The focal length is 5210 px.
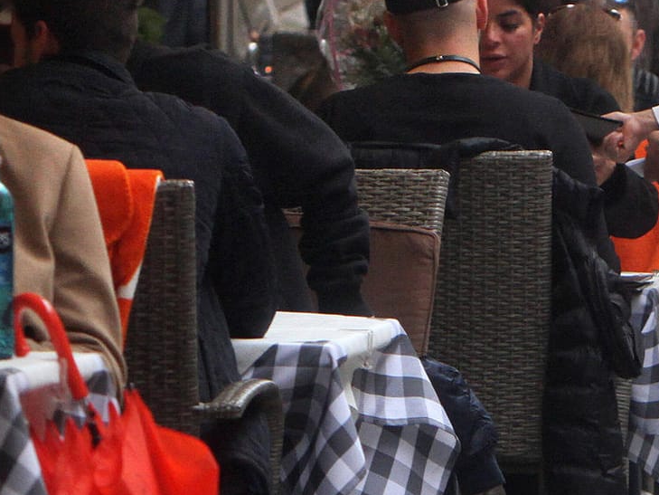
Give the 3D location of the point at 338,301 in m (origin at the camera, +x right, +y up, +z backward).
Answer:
(0.02, -0.09, -8.78)

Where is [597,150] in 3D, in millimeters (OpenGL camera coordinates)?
(502, 181, -9740)

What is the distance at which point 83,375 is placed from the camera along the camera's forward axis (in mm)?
6675

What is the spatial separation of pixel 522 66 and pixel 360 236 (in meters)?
2.19

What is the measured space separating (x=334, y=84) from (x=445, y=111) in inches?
94.1

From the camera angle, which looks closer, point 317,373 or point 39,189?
point 39,189

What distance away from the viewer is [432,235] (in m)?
8.93

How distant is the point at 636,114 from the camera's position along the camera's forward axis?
962 cm

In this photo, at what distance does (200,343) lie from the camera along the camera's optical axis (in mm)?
7715

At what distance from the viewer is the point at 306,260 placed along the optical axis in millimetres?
8730

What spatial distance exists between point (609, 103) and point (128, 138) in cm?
310

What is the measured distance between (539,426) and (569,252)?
1.08ft

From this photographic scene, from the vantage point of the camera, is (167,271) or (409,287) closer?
(167,271)

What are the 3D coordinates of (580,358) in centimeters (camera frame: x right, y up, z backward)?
(43, -19, -899)

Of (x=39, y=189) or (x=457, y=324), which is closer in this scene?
(x=39, y=189)

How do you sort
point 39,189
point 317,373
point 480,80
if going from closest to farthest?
point 39,189 → point 317,373 → point 480,80

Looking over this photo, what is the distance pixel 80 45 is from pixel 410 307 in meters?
1.55

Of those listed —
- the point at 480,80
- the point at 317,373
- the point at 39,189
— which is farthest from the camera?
the point at 480,80

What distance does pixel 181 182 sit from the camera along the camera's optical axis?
24.0ft

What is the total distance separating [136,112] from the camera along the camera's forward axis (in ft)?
25.5

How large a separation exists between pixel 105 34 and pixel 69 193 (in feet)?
2.91

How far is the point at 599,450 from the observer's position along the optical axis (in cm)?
908

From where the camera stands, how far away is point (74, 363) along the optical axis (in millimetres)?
6452
